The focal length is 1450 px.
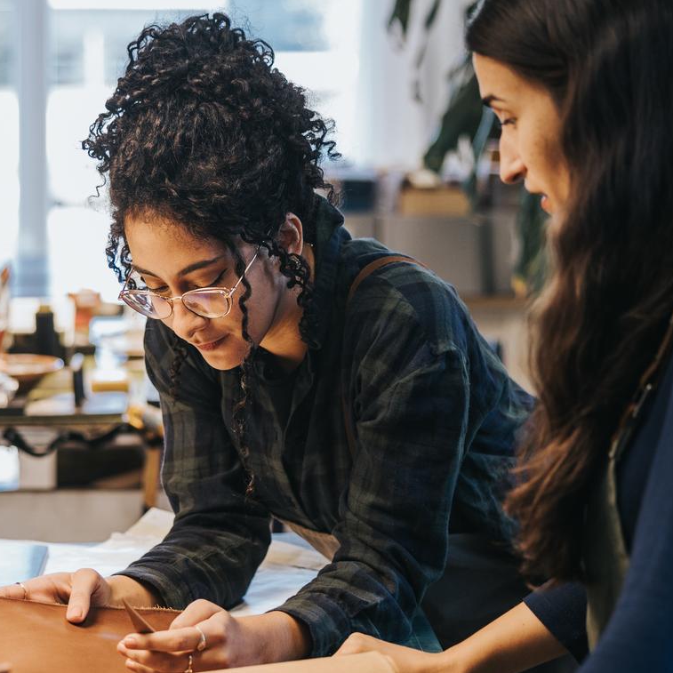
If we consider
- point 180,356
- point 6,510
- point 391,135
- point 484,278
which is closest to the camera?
point 180,356

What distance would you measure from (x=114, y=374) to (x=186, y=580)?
1.55 m

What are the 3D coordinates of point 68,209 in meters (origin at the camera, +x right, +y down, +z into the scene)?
(-1.34, -0.64, 7.25)

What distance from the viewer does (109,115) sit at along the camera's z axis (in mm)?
1667

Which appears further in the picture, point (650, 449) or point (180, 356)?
point (180, 356)

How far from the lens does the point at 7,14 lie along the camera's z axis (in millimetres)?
7060

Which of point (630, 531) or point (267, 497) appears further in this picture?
point (267, 497)

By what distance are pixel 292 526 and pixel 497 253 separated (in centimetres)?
395

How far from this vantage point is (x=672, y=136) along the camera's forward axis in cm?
116

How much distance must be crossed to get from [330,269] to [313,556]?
1.47 feet

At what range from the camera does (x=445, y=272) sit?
5.64 m

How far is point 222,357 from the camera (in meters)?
1.65

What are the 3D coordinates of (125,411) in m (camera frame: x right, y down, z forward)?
(-0.42, 0.15, 2.84)

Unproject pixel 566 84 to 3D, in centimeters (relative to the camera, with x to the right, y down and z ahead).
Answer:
(19, -20, 120)

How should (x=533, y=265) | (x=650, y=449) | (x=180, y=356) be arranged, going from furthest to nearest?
(x=533, y=265), (x=180, y=356), (x=650, y=449)

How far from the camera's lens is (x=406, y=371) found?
158 cm

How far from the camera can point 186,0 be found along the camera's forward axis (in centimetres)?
714

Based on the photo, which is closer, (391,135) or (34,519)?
(34,519)

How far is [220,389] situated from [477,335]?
32 centimetres

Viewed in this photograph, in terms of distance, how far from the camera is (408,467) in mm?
1572

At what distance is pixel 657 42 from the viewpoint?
1.16m

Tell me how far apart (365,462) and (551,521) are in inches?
15.1

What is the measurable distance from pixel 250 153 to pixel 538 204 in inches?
91.8
